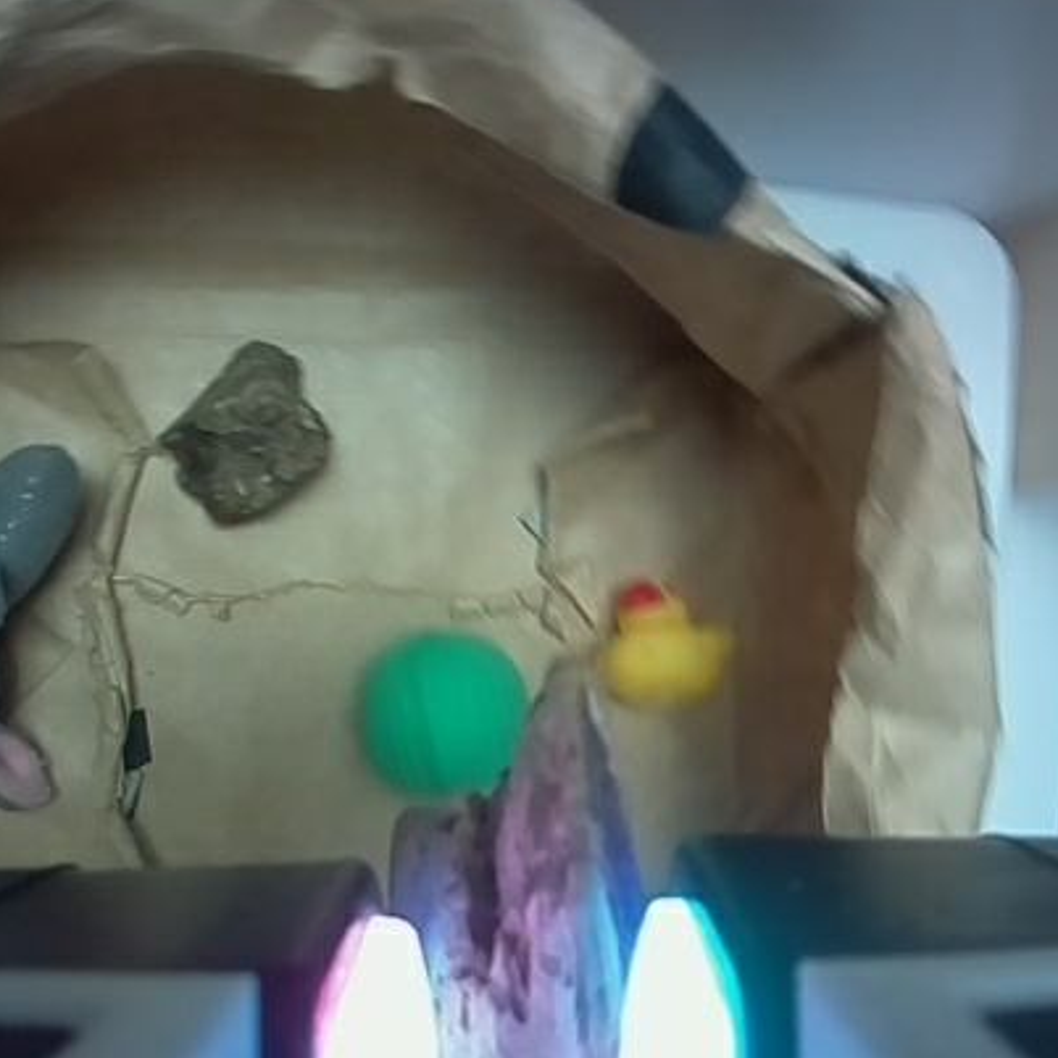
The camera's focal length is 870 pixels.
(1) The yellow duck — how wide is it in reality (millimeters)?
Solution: 27
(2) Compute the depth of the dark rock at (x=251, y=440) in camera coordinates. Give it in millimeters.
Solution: 184
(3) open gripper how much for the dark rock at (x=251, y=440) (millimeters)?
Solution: 34
